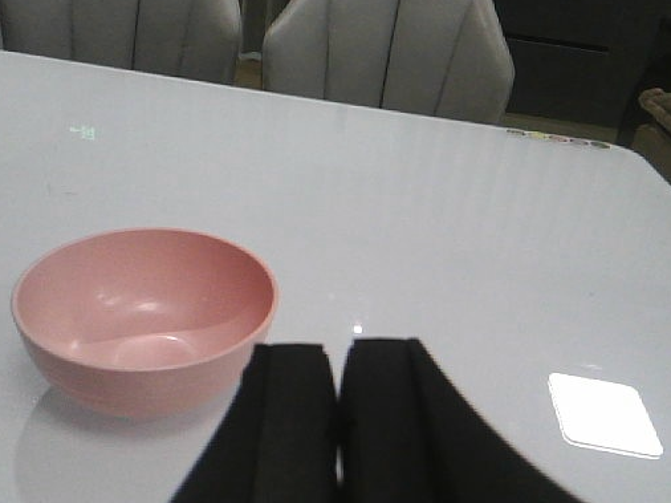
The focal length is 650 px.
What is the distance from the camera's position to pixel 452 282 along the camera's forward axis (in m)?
0.515

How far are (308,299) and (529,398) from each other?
0.159 m

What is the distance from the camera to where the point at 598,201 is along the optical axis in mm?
709

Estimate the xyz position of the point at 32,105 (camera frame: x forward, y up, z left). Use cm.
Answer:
(73.1, 16.6, 34.4)

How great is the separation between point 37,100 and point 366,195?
0.413m

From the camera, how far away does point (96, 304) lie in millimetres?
389

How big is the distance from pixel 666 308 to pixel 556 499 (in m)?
0.510

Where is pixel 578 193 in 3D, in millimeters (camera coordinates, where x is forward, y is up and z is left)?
(721, 64, -266)

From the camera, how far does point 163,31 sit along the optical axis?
1345 mm

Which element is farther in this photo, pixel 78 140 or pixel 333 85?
pixel 333 85

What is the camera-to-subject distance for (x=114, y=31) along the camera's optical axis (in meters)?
1.360

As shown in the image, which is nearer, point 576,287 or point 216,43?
point 576,287

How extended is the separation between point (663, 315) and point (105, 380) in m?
0.420

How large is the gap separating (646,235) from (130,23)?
3.712 feet

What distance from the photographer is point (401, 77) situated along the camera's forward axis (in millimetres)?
1312

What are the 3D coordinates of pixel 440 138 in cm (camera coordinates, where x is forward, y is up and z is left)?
(82.6, 14.3, -13.4)

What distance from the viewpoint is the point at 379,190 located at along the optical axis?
65.5 cm

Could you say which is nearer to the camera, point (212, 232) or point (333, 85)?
point (212, 232)

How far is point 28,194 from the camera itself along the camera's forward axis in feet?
1.790

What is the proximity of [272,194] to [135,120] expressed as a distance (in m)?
0.231

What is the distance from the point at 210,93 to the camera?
0.859 metres

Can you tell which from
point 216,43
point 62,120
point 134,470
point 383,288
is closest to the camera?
point 134,470

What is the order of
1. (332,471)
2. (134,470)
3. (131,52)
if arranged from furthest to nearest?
1. (131,52)
2. (134,470)
3. (332,471)
